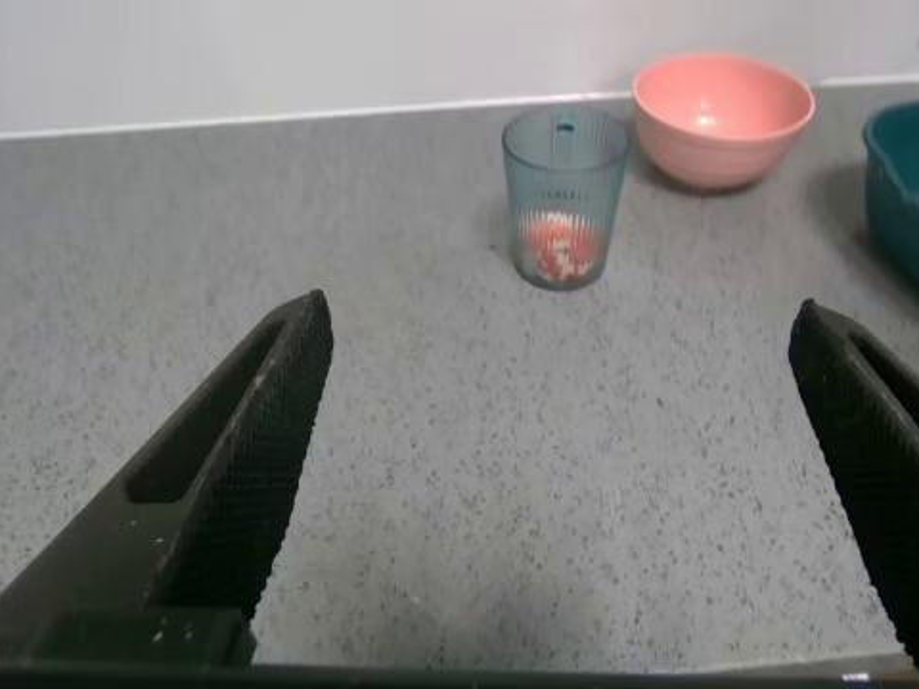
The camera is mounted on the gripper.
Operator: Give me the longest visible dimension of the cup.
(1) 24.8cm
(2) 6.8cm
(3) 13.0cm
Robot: (3)
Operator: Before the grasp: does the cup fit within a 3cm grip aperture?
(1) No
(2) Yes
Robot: (1)
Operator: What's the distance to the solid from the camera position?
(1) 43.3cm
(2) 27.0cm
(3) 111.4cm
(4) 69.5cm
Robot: (1)
